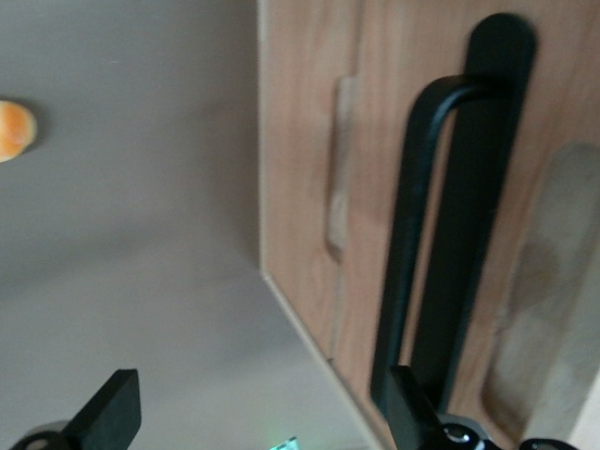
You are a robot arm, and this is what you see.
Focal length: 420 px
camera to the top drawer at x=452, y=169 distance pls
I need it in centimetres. 17.5 cm
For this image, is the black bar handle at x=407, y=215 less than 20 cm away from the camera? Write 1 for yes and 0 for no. 1
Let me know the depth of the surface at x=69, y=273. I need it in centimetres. 38.3 cm
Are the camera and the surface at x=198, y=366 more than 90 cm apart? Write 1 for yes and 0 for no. 0
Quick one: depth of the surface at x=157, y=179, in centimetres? 38.0 cm
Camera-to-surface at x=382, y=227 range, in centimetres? 23.4 cm
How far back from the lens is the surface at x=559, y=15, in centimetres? 13.1 cm
